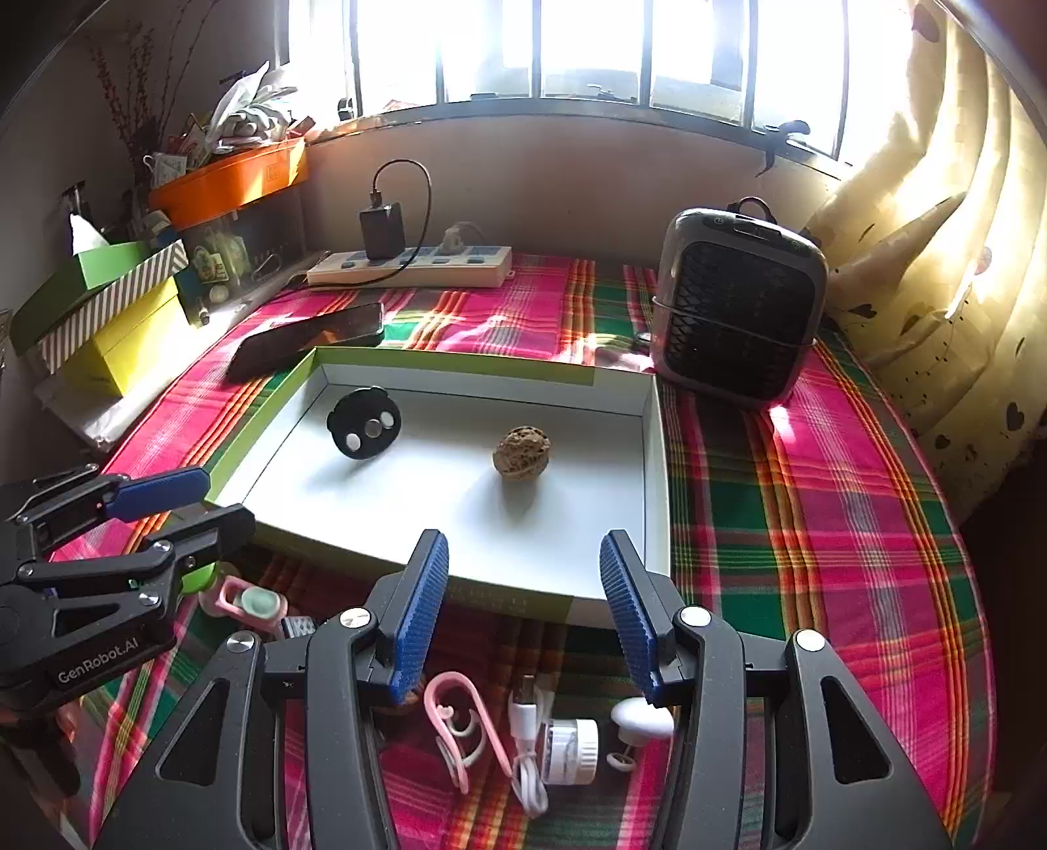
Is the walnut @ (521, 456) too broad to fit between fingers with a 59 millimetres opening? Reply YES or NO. NO
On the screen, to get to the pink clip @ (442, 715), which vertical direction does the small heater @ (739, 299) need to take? Down
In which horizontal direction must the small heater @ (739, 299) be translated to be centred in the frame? Left
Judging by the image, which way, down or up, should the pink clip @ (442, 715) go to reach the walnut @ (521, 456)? Up
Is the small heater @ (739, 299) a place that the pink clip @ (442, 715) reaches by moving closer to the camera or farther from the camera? Farther
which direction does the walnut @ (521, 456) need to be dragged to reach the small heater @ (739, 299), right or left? Right
